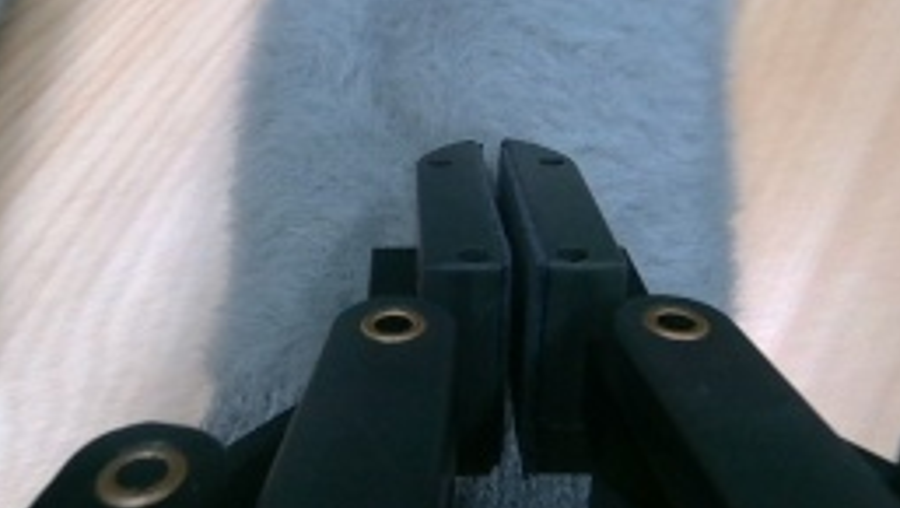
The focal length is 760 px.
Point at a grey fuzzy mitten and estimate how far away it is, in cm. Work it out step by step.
Location: (513, 19)
Opposite edges: (241, 113), (725, 122)
Size in pixels = sqrt((725 - 241)^2 + (122 - 113)^2) = 484 px
True size ≈ 10.3 cm
Distance = focal length * true size / size in pixels = 760 * 10.3 / 484 = 16.2 cm
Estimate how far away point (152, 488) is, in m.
0.059
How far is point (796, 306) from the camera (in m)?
0.160
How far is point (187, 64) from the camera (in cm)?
17.2
